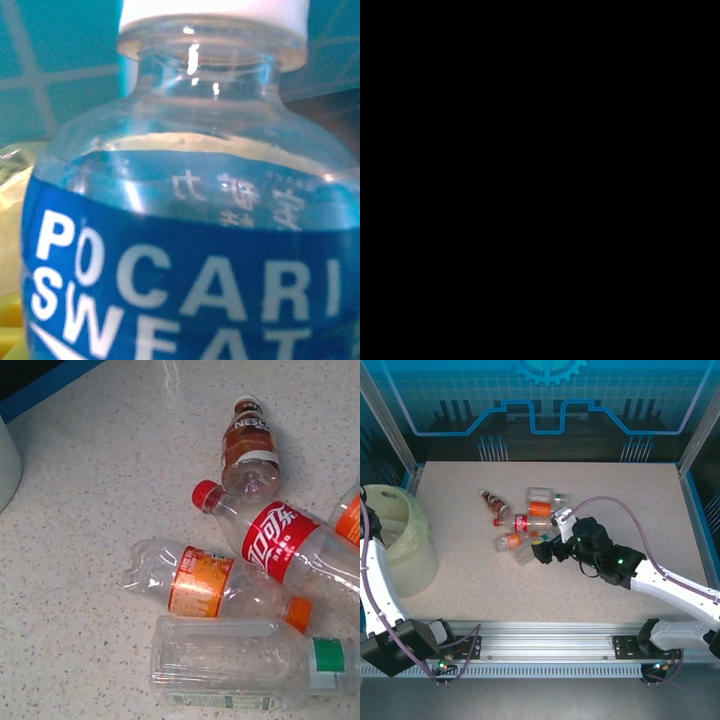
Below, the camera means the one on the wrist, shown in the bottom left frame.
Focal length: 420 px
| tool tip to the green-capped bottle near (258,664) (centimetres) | 21.7 |
